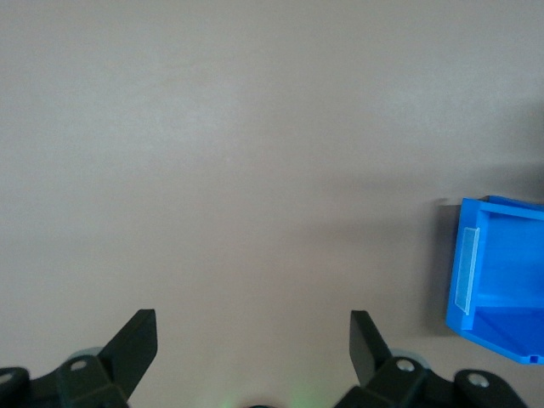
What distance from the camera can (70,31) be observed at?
20.98 inches

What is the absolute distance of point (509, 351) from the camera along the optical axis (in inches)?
19.83

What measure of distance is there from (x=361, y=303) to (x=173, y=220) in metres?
0.372

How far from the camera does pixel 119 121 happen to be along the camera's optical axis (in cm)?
55.6

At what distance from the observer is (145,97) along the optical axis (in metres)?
0.549

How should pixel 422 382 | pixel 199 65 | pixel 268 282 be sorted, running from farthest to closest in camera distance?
pixel 268 282 > pixel 199 65 > pixel 422 382

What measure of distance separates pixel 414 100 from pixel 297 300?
1.312 feet

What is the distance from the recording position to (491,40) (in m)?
0.521

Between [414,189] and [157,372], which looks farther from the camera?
[157,372]

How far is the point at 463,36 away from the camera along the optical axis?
0.521m

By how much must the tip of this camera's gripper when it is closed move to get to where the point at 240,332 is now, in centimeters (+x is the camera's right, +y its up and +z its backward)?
(-5.3, -17.4, -45.7)

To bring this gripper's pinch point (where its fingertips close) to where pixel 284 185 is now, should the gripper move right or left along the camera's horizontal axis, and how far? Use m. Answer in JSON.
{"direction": "right", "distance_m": 0.027}

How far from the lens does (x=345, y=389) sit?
0.635 metres

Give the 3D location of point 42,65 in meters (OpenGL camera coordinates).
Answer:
(-0.386, 0.237, -0.543)

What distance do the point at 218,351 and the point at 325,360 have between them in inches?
8.03

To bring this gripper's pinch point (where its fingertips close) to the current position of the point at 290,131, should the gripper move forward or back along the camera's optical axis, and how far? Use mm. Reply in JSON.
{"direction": "forward", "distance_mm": 389}

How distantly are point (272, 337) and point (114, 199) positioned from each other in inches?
15.13

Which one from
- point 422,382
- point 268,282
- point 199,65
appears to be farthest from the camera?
point 268,282

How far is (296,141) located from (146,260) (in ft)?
1.126

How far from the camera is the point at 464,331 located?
21.82 inches

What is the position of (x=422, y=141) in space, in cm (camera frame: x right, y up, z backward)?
(24.9, 11.1, -55.0)

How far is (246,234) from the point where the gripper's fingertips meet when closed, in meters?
0.425

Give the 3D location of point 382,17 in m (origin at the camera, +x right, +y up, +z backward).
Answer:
(0.172, 0.302, -0.519)

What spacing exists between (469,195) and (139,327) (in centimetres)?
58.4

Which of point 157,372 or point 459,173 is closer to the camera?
point 459,173

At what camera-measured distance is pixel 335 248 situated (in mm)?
587

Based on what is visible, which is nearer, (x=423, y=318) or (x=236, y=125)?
(x=236, y=125)
